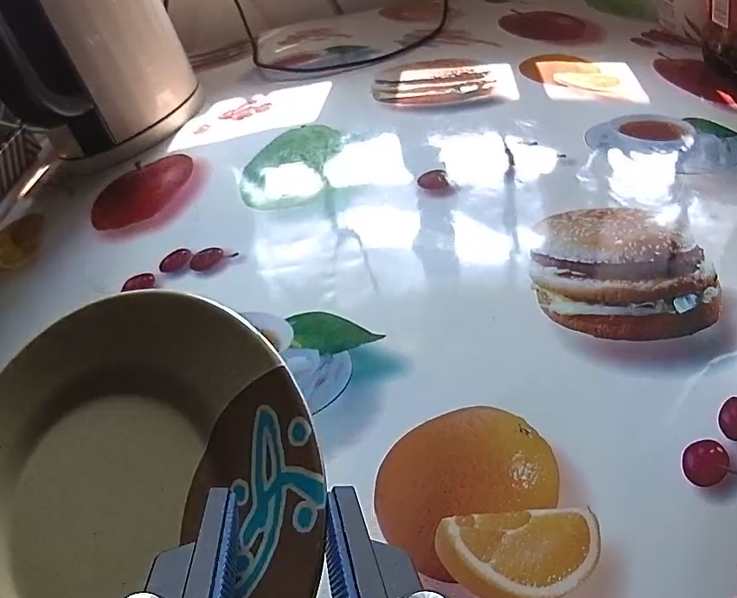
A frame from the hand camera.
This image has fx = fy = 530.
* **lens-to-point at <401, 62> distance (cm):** 40.8
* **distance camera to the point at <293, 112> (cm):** 37.8
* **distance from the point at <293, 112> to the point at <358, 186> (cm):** 12.0
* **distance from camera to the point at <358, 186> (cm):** 29.8
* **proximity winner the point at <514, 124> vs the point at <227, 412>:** point at <227, 412>
